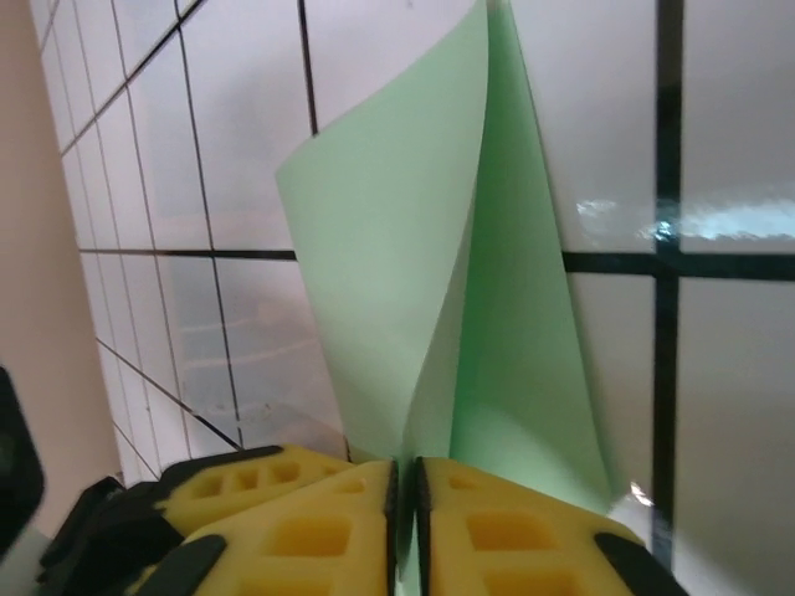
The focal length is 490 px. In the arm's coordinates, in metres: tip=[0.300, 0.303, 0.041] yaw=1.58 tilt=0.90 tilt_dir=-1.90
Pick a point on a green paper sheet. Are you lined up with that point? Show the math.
Green paper sheet: pixel (523, 422)
Where the gripper would land if lowered straight down: (504, 437)
Error right in the picture ≈ 0.005 m
Error up in the picture ≈ 0.006 m
Picture right, in the arm's axes = (cos(yaw), sin(yaw)) = (cos(1.58), sin(1.58)) = (-0.009, 1.000)
Picture up, in the arm's axes = (-sin(yaw), cos(yaw)) = (-1.000, -0.009)
Move = error right × picture right + error up × picture up = 0.005 × (-0.009, 1.000) + 0.006 × (-1.000, -0.009) = (-0.006, 0.005) m
New position = tip + move = (0.300, 0.303) + (-0.006, 0.005) = (0.294, 0.308) m
Length of the move = √((-0.006)² + 0.005²) = 0.008 m
Lined up (within 0.02 m)? 0.008 < 0.02, so yes
